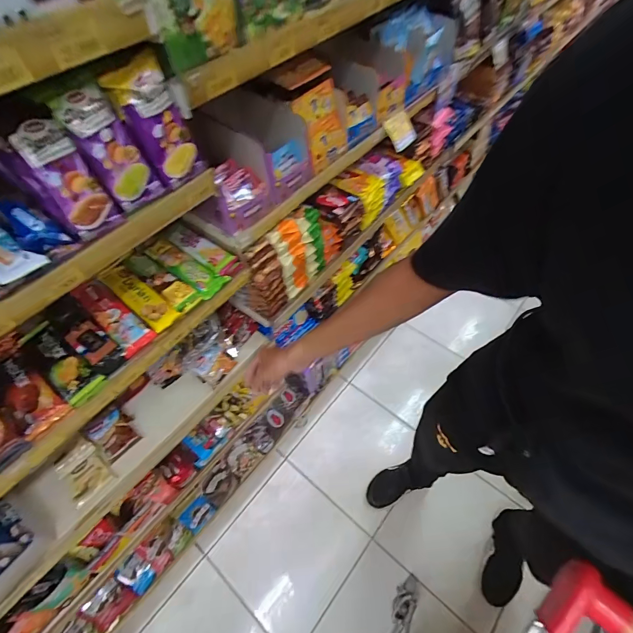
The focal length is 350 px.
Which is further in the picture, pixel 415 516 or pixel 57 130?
pixel 415 516

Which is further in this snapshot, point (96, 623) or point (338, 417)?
point (338, 417)

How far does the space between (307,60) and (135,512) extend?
1.061 m

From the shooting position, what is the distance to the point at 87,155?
0.423 m

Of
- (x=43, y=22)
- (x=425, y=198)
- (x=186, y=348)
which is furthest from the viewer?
(x=425, y=198)

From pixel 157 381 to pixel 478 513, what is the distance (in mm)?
1017

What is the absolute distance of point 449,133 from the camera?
1.011m

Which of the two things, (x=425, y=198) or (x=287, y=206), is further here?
(x=425, y=198)

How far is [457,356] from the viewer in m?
1.492

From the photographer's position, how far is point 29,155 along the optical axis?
0.394 meters

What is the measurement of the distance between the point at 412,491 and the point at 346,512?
0.753 ft

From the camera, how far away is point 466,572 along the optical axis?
1.045m

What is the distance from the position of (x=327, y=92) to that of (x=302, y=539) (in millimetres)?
1241

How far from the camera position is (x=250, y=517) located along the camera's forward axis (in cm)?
115.3

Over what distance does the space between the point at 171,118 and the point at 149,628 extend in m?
1.360

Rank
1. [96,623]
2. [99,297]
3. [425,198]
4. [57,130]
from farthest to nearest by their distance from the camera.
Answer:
[425,198]
[96,623]
[99,297]
[57,130]

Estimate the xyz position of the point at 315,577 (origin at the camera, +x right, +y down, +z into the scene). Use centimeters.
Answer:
(-0.2, 80.8, 108.0)

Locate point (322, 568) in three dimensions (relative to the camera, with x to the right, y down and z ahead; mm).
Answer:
(18, 788, 1090)

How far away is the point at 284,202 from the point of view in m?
0.676

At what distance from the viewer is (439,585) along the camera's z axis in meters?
1.043

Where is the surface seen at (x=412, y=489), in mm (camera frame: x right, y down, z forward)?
(315, 568, 1144)

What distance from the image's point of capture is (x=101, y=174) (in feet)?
1.432

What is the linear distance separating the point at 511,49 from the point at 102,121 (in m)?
1.246
